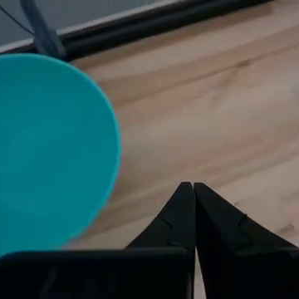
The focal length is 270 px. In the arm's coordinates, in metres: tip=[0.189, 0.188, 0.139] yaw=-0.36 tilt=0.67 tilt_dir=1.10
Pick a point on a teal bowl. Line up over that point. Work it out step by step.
Teal bowl: at (6, 154)
Where the gripper would land: (167, 222)
Error right in the image ~ -0.145 m
Error up in the image ~ 0.056 m
Image right, in the arm's axes = (cos(yaw), sin(yaw)) = (cos(-0.36), sin(-0.36)) = (0.936, -0.352)
Image up, in the arm's axes = (-sin(yaw), cos(yaw)) = (0.352, 0.936)
Move = error right * image right + error up * image up = -0.145 * (0.936, -0.352) + 0.056 * (0.352, 0.936) = (-0.116, 0.103) m
Target = tip + move = (0.189, 0.188) + (-0.116, 0.103) = (0.073, 0.291) m
Distance to move = sqrt((-0.116)**2 + 0.103**2) = 0.155 m
Lined up to begin with (within 0.02 m)? 0.155 >= 0.02, so no
